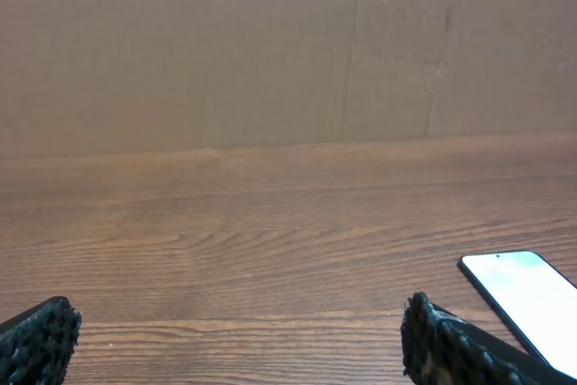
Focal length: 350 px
the phone located at (528, 289) range from camera - 29.6 cm
the phone located at (528, 289) L/R - right
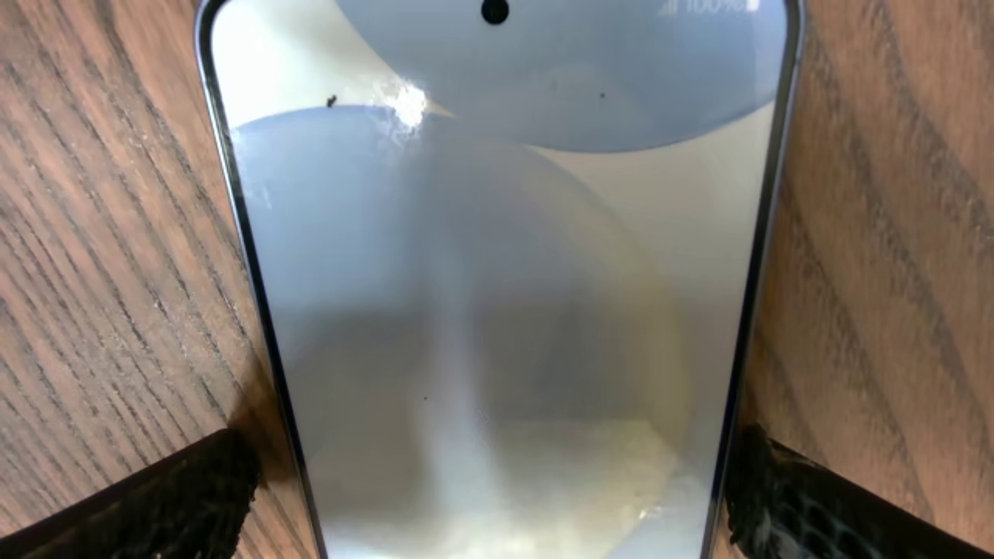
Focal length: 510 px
the phone located at (497, 280) range from camera - 7.9 cm
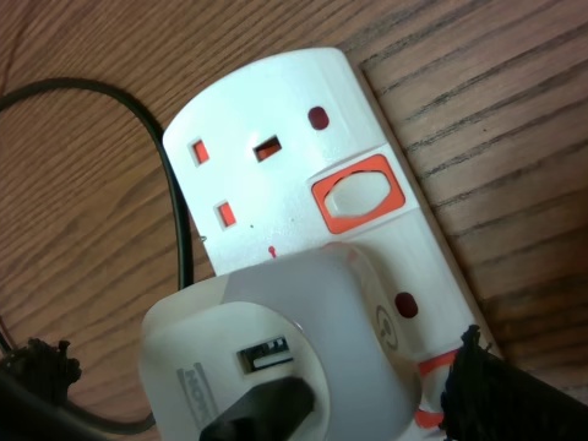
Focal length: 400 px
the socket located at (276, 161) range from camera - 11.5 cm
